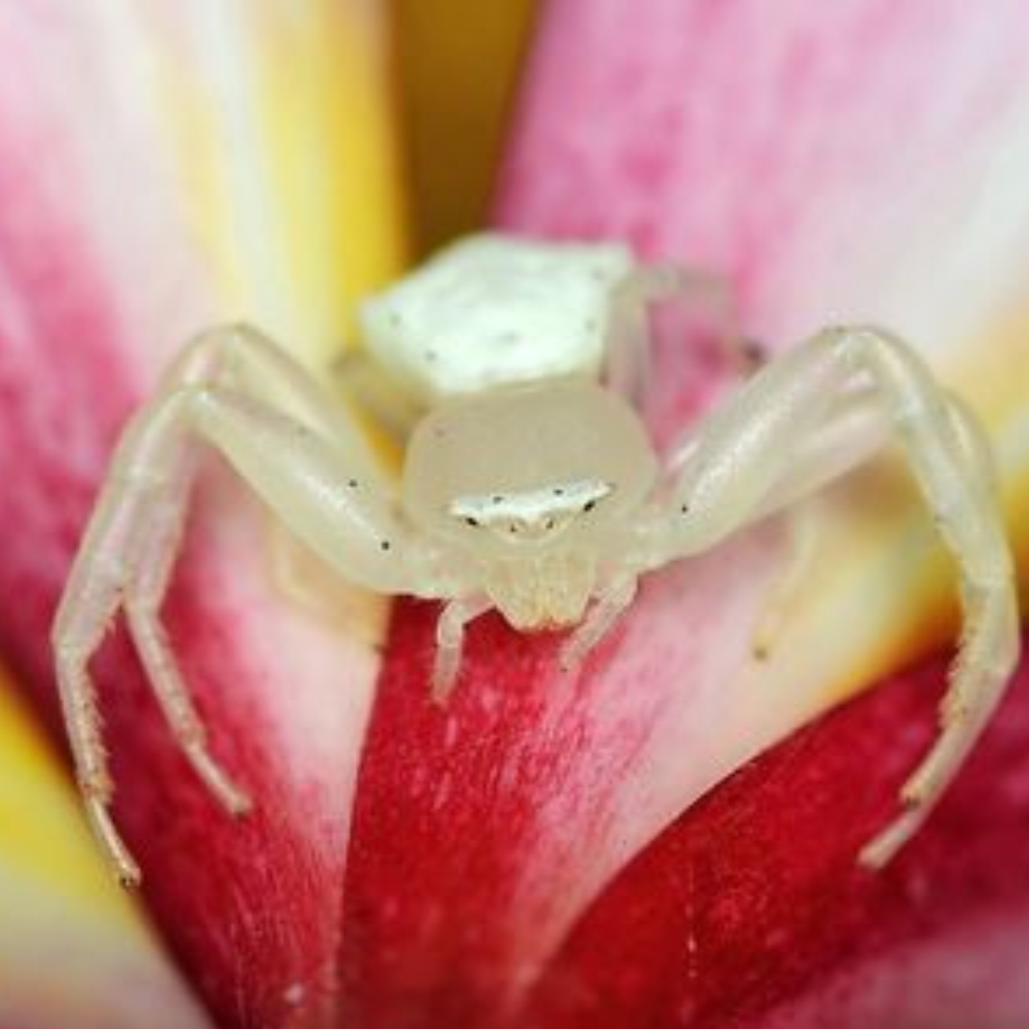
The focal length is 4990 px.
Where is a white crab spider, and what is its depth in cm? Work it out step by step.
Position in the image: (523, 481)
Opposite edges: (96, 509), (985, 453)
Apparent span = sqrt((985 - 96)**2 + (509 - 453)**2) = 891 px
Real span ~ 1.2 cm
Distance from the camera = focal length * real span / apparent span = 4990 * 1.2 / 891 = 6.7 cm
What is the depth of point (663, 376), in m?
0.073
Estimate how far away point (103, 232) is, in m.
0.070
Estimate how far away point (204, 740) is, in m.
0.063
